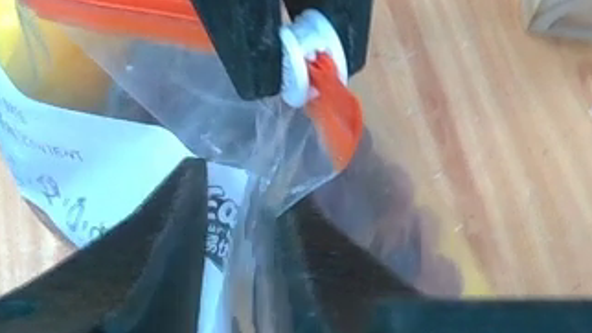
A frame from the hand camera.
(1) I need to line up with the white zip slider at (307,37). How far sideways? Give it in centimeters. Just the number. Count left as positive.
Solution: -1.3
